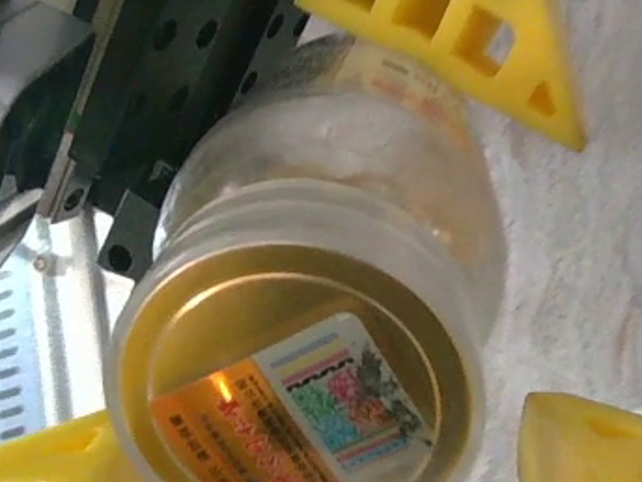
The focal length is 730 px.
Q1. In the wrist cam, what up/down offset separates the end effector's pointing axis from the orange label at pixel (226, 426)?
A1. Move 0.015 m up.

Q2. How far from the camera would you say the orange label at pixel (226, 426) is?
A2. Roughly 0.075 m.

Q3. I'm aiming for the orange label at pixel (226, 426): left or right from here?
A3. The orange label at pixel (226, 426)? left.

